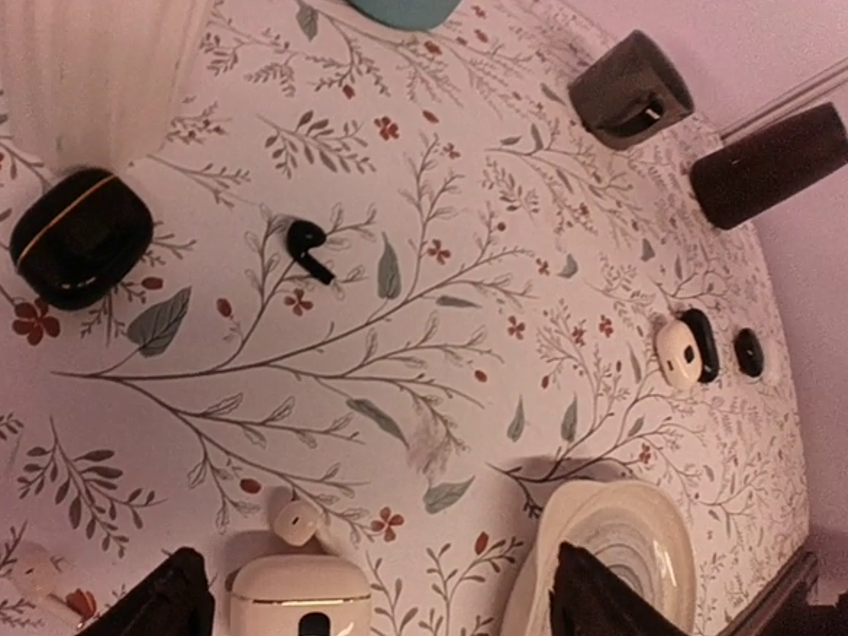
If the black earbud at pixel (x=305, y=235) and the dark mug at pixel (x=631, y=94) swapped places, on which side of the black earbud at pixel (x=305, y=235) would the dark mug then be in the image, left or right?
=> left
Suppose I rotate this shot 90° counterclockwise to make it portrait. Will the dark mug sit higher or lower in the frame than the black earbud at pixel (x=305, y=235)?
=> higher
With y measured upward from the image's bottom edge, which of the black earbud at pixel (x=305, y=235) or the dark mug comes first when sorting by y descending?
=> the dark mug
